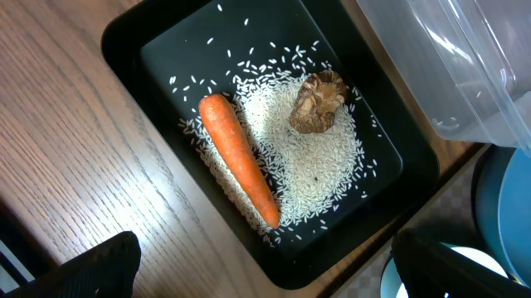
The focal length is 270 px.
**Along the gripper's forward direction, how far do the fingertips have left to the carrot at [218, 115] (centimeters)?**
Roughly 14.4 centimetres

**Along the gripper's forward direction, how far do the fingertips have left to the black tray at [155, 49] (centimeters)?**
Roughly 18.9 centimetres

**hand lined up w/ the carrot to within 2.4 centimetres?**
No

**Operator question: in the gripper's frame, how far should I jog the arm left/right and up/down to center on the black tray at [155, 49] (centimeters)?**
Left 10.2 centimetres; up 4.7 centimetres

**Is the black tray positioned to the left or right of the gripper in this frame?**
Left

